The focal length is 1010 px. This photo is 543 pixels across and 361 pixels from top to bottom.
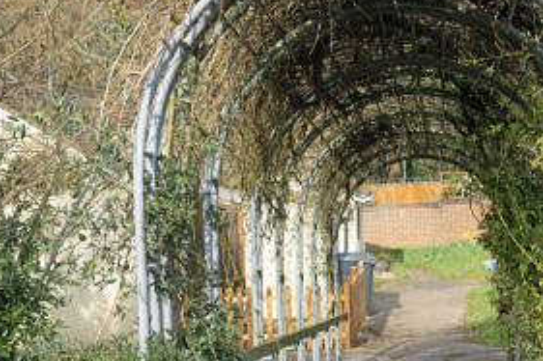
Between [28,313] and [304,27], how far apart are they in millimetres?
3568

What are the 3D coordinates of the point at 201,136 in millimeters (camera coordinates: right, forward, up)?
(-386, 5586, 245)

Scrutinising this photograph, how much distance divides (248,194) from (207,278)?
2032 millimetres

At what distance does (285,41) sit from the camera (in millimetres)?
6487

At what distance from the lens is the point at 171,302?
522 centimetres

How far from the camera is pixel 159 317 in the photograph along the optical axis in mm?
5071

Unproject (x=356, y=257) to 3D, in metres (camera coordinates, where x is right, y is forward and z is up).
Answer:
(1.77, 21.13, -1.62)

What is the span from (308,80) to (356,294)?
981 centimetres

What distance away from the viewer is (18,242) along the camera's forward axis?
8.86 meters

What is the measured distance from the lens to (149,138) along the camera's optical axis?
512 cm

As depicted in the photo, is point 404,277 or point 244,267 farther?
point 404,277

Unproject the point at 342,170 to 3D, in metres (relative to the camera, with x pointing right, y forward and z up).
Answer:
(0.87, 12.43, 0.11)

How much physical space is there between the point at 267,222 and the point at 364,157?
4024 millimetres

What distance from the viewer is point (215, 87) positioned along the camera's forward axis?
6.00 meters

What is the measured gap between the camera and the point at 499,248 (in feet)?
30.3

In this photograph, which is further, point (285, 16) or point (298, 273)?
point (298, 273)

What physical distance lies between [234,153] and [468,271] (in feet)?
82.4

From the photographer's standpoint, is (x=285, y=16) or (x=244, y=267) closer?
(x=285, y=16)

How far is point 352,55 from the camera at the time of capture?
25.5 ft

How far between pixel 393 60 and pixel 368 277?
1464 cm

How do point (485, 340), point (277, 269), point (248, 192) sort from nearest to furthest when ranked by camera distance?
point (248, 192)
point (277, 269)
point (485, 340)

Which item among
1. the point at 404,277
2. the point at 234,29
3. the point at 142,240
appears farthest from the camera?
the point at 404,277

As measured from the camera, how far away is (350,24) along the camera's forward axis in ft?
23.1
